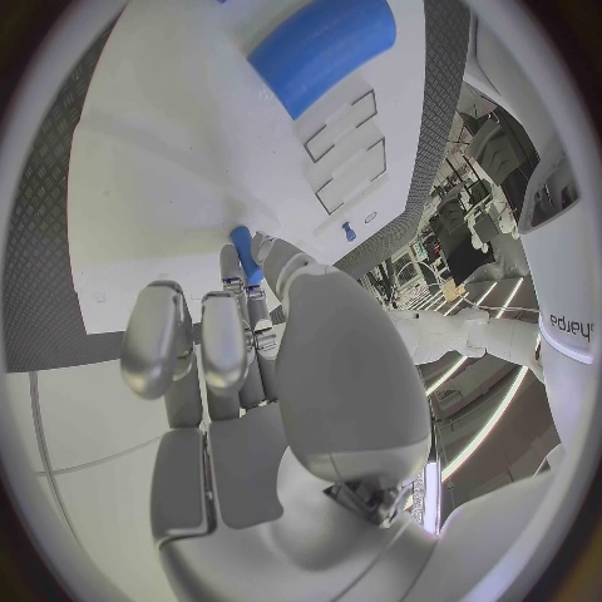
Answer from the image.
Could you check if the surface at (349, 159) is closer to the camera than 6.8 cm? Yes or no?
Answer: No
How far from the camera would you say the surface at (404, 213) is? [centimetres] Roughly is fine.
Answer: Roughly 29 cm
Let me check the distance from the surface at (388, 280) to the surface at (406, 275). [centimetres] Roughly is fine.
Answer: Roughly 203 cm
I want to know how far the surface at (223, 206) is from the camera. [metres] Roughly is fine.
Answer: Roughly 0.11 m
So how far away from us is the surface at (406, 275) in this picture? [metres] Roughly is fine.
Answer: Roughly 2.28 m
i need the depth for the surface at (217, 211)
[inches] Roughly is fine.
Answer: Roughly 4 in
